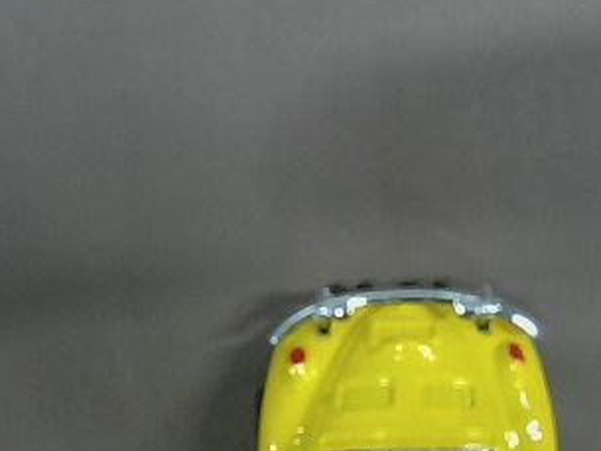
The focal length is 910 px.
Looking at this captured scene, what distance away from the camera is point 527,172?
5.77 inches

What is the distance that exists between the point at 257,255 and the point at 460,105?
4.1 cm

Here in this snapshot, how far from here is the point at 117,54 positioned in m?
0.145

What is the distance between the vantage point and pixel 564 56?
142 millimetres

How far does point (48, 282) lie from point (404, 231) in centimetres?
6.1

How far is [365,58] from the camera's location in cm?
14.3

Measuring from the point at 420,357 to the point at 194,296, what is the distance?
41 mm

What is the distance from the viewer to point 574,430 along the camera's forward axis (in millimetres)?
158

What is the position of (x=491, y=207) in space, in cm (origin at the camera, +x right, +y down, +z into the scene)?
(3.1, -0.3, 14.8)

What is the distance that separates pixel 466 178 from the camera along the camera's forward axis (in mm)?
147

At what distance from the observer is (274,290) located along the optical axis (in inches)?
6.05

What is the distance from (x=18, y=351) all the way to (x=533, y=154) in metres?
0.093

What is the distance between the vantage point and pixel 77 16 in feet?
0.473

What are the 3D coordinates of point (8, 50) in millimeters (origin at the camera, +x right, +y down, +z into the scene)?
(-45, -27, 146)

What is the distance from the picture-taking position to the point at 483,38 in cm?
14.2

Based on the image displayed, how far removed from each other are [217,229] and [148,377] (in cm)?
3.0

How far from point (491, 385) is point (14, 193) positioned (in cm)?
8.2

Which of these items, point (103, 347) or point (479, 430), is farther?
point (103, 347)

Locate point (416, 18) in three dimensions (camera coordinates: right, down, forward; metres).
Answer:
(0.018, -0.031, 0.142)
